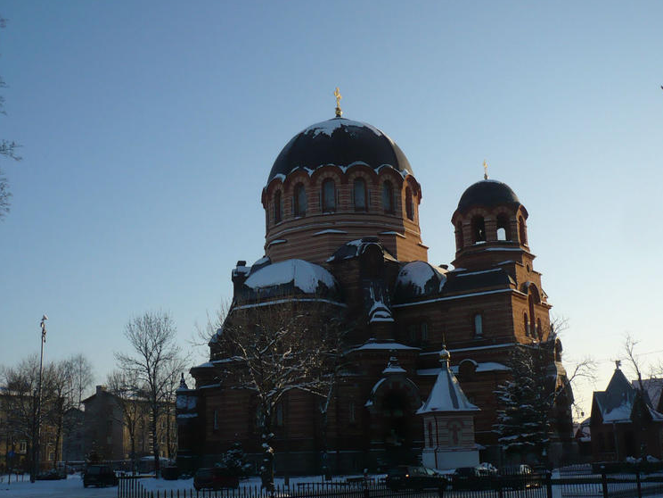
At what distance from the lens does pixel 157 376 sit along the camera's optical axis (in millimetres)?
47571

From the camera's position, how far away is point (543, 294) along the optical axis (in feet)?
153

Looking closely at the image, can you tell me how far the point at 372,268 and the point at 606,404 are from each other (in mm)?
22825

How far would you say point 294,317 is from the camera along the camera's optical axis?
3616 cm

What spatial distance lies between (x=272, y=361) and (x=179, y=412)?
1543 cm

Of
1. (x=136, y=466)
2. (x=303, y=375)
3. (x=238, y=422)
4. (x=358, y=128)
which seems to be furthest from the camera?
(x=136, y=466)

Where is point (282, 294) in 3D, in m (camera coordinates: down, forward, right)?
(2.55, 40.05, -2.74)

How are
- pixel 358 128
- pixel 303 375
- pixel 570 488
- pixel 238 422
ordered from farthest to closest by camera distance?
pixel 358 128 → pixel 238 422 → pixel 303 375 → pixel 570 488

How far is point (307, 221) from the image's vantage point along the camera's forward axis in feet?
152

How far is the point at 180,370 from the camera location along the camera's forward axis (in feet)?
183

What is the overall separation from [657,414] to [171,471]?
1293 inches

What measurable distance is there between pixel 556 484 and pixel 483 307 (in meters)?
14.4

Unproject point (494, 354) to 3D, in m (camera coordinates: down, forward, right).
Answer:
(5.85, 40.30, 9.01)

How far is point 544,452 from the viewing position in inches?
1478

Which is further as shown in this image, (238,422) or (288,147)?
(288,147)

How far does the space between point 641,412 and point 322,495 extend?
41.5 meters

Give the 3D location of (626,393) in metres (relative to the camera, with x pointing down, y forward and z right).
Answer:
(10.43, 52.94, 21.41)

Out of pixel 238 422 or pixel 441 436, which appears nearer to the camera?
pixel 441 436

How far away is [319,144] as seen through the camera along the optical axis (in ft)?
155

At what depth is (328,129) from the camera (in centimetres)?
4831

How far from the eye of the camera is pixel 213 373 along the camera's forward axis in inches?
1703

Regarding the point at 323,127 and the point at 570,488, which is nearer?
the point at 570,488

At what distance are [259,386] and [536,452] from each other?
54.3ft
